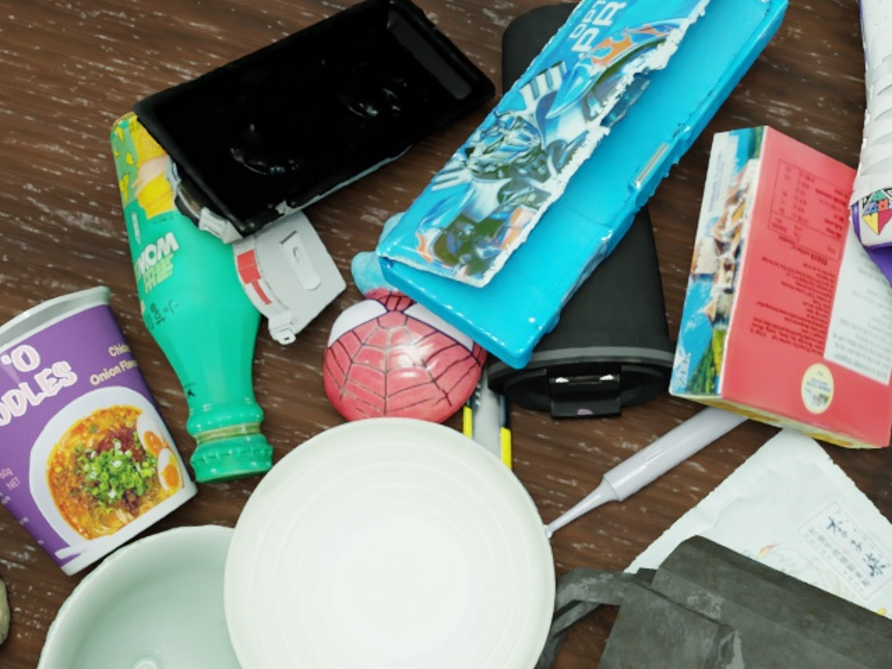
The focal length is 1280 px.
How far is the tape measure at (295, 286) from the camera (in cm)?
71.9
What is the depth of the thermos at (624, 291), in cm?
71.4
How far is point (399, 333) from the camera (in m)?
0.690
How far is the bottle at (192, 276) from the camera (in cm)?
72.2
